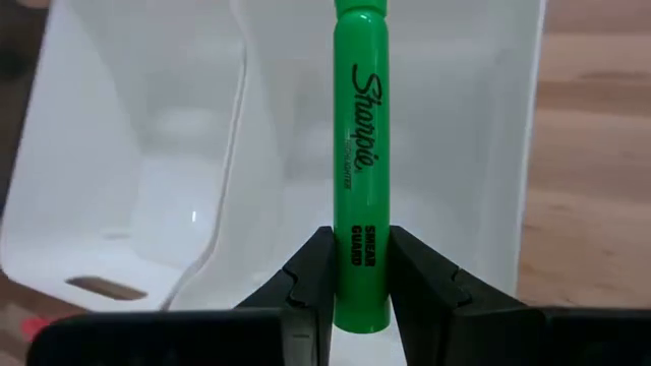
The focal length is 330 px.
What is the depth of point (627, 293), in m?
0.153
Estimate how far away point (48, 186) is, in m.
0.212
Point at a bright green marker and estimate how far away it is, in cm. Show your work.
Pixel: (361, 132)
Opposite edges: (334, 166), (389, 166)
Apparent span = 389 - 334 = 55 px
True span: about 1.7 cm
Depth = focal length * true span / apparent span = 330 * 1.7 / 55 = 10.2 cm
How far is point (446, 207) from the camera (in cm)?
18.4
